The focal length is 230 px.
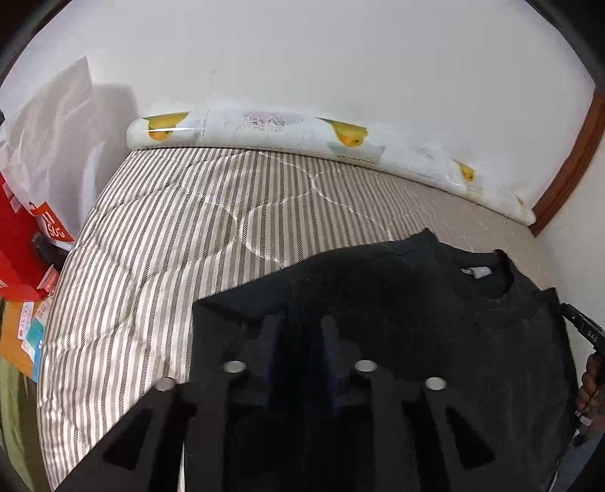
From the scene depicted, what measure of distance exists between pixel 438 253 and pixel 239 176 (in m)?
0.218

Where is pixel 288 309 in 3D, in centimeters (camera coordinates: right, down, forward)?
(-0.7, 2.9, 14.0)

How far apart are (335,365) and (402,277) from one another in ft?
0.393

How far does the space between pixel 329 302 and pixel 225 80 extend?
0.295 m

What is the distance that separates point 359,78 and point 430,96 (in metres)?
0.116

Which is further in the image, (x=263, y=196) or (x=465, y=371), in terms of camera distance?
(x=263, y=196)

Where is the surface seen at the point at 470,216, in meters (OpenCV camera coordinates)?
(0.281, -0.074, 0.302)

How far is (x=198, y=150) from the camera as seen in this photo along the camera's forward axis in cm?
24.8

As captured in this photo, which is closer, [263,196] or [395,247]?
[395,247]

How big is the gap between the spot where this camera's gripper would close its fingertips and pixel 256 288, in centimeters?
3.8

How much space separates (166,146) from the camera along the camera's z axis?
0.235 metres

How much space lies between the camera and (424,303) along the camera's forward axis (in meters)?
0.167

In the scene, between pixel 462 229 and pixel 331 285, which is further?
pixel 462 229

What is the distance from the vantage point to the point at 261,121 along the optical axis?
0.798 ft

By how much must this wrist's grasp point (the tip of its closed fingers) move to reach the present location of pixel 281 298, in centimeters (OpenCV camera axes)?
(-1.1, -1.2, 1.5)

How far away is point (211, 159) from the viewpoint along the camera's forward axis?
24.2 cm

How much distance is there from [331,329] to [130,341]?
0.134 metres

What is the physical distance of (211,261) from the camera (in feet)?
0.557

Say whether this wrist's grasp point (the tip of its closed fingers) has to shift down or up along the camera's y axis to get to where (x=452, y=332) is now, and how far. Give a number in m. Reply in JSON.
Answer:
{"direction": "down", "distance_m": 0.025}

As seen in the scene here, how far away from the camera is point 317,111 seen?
27.0 cm

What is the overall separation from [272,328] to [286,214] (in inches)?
5.27

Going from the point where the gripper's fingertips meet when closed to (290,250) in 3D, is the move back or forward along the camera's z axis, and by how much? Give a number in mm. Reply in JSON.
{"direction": "forward", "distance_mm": 60}

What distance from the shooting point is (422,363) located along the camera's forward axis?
141 millimetres

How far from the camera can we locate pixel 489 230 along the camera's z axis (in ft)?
0.979

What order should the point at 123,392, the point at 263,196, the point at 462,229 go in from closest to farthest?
the point at 123,392 < the point at 263,196 < the point at 462,229

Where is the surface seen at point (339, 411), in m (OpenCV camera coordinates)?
(0.012, 0.044, 0.058)

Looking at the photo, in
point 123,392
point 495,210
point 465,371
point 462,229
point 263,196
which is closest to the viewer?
point 123,392
